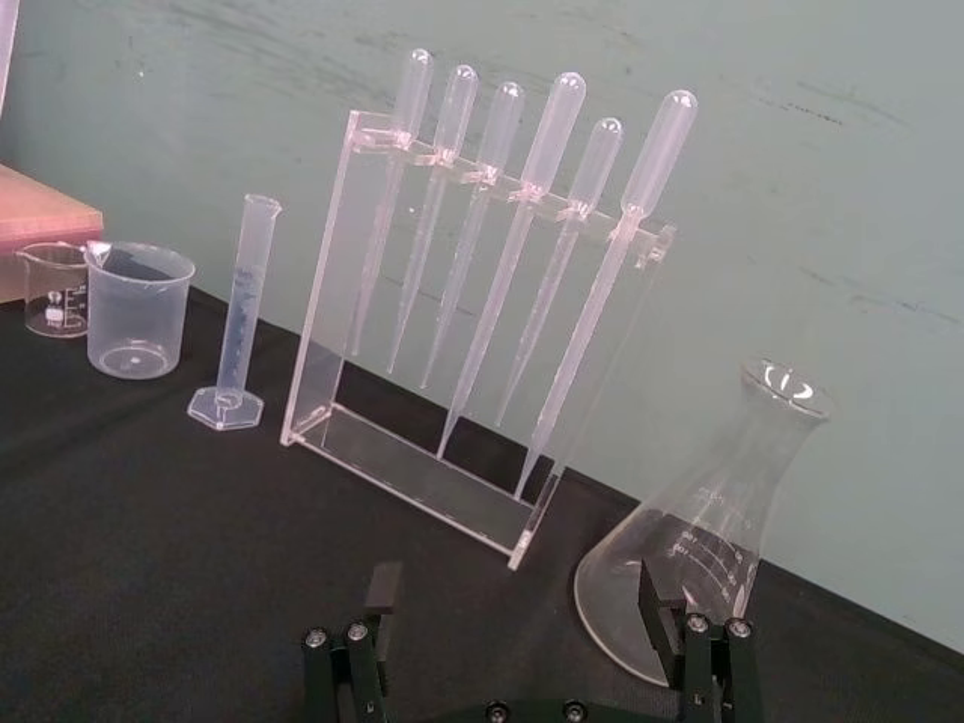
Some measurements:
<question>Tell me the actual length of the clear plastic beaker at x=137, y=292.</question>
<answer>82 mm</answer>
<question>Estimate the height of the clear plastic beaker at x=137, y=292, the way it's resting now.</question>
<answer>68 mm</answer>
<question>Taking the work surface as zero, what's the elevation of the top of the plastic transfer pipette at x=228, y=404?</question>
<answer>129 mm</answer>
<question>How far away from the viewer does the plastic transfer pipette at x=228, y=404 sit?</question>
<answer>350 mm</answer>
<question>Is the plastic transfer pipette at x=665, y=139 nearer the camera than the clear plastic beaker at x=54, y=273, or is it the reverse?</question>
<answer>the plastic transfer pipette</answer>
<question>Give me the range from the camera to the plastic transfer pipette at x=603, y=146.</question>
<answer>253 mm</answer>
